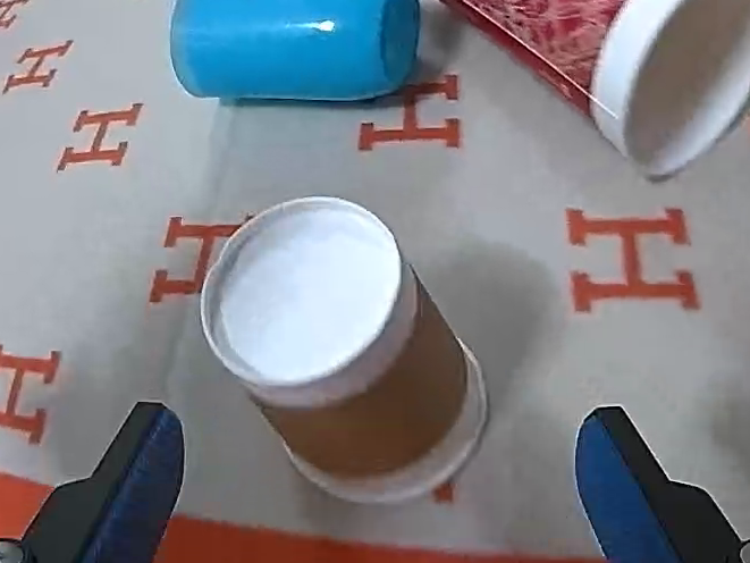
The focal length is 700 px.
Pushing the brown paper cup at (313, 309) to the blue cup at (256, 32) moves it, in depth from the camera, farther
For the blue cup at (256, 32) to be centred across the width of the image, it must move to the right.
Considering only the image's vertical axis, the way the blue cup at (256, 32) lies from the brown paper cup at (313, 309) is up.
